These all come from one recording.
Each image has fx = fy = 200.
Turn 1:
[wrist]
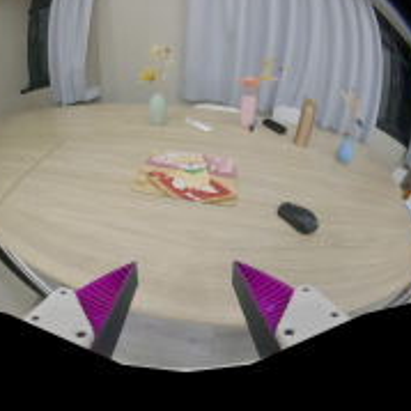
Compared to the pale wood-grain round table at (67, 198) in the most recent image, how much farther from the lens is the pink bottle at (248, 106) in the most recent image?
14 inches

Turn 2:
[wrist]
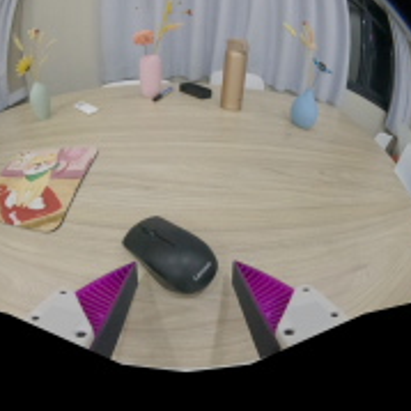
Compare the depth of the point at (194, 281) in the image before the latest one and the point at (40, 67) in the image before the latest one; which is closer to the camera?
The point at (194, 281) in the image before the latest one

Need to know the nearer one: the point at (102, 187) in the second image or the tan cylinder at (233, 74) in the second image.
The point at (102, 187) in the second image

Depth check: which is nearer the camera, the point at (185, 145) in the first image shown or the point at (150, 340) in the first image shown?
The point at (185, 145) in the first image shown

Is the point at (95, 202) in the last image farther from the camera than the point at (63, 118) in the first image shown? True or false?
False

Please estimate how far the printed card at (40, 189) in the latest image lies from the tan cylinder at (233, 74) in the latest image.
21 inches

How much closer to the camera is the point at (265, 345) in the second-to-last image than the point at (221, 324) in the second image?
4 inches

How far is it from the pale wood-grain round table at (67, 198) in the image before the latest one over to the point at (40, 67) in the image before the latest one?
69 inches

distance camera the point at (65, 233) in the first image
13 inches

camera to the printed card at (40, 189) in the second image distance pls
10 inches

